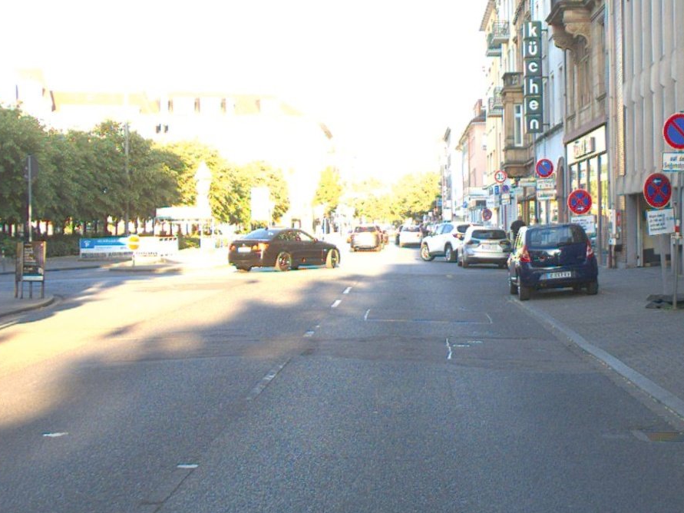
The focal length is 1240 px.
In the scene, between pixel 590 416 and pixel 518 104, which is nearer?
pixel 590 416

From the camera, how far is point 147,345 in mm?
17091

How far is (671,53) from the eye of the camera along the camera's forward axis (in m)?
29.7

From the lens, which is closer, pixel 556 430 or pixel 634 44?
pixel 556 430

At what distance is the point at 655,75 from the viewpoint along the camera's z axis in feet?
102

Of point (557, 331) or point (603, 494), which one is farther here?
point (557, 331)

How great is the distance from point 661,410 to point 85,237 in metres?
70.3

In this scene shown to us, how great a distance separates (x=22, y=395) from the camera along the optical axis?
12.4m

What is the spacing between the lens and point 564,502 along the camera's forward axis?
7.06 meters

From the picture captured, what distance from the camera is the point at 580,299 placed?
24673 millimetres

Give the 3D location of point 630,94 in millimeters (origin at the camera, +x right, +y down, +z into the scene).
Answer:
(8300, -4446, 35041)

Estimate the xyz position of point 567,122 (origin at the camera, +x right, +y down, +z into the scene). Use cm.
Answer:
(902, -511, 4896)

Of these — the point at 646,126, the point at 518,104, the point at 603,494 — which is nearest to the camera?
the point at 603,494

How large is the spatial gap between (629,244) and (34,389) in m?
26.4

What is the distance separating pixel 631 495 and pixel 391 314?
14136mm

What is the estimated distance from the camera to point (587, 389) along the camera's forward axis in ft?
39.3

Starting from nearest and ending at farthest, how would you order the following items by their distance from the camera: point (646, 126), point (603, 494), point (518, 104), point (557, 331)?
point (603, 494), point (557, 331), point (646, 126), point (518, 104)

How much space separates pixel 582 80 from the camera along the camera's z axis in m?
44.9

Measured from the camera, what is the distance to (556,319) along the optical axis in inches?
809

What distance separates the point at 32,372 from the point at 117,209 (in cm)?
6605

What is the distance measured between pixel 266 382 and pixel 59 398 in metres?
1.94

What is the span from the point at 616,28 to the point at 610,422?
29352 millimetres

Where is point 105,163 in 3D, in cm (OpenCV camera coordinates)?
(-1477, -554, 7884)
